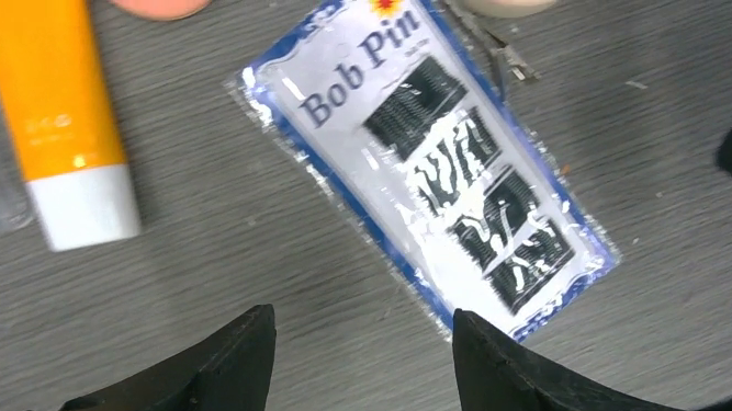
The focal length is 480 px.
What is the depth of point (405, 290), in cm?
21.3
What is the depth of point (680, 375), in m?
0.24
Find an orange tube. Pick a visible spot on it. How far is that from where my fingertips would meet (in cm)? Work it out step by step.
Where the fingertips would meet: pixel (361, 323), depth ≈ 14.9 cm
Orange tube: pixel (35, 33), depth ≈ 16.1 cm
Forward = object depth − fingertip depth = 16.1 − 14.9 = 1.2 cm
Right of the fingertips ≈ -11.2 cm
Down from the fingertips ≈ -9.8 cm
Straight-line distance = √(forward² + right² + down²) = √(1.2² + (-11.2)² + (-9.8)²) = 14.9 cm
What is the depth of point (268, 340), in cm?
13.9
